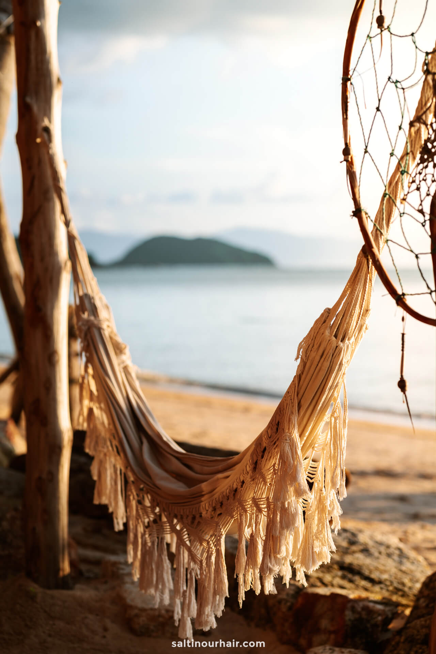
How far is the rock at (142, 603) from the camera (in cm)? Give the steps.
Endpoints: (102, 562), (175, 638)
Actual span ≈ 28.7 cm
Span in the image = √((175 − 102)² + (638 − 562)²) = 105 px
Focal length ≈ 550 px
Distance from the camera = focal length × actual span / span in the image = 550 × 28.7 / 105 = 150.3 cm
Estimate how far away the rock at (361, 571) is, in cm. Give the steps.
Endpoints: (307, 577), (414, 598)
Actual span ≈ 32.3 cm
Span in the image = √((414 − 307)² + (598 − 577)²) = 109 px
Distance from the camera = focal length × actual span / span in the image = 550 × 32.3 / 109 = 163.0 cm
